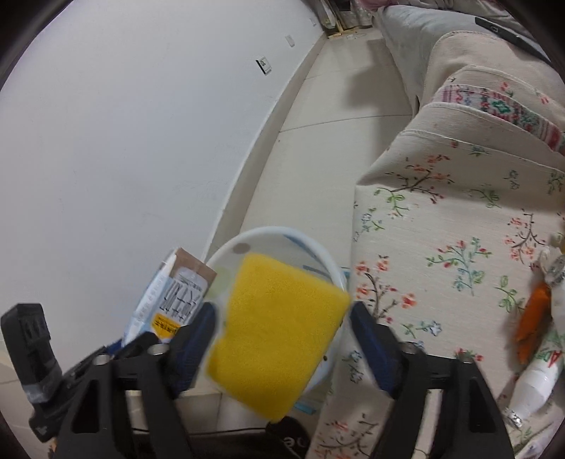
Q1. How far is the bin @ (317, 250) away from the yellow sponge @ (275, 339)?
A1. Roughly 4.4 in.

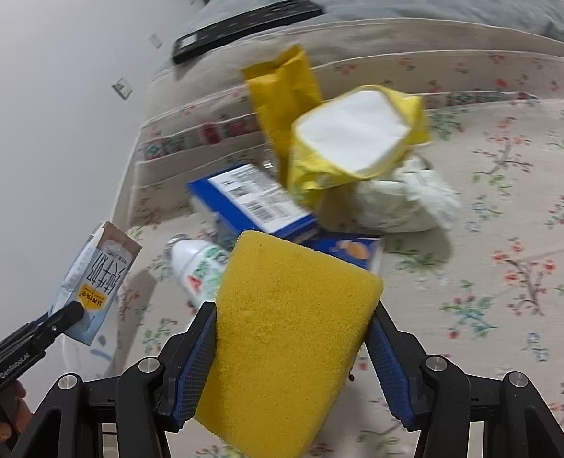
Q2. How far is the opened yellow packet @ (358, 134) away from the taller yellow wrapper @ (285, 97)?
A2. Roughly 2.8 in.

